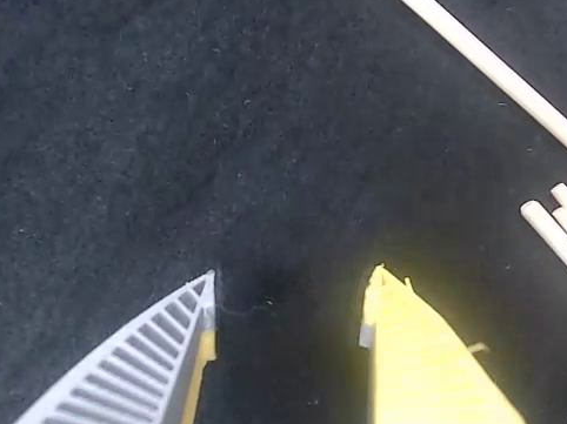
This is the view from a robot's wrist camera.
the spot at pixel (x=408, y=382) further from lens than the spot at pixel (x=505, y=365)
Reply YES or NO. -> NO
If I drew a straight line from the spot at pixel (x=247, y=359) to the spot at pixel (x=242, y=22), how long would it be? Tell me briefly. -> Roughly 9.4 centimeters in a straight line.
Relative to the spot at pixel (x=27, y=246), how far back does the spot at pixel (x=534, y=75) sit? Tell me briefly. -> Just about 2.2 centimeters.
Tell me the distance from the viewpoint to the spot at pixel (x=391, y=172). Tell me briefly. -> Roughly 15.5 centimeters.
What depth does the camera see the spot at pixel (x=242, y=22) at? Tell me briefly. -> Approximately 15.2 centimeters.
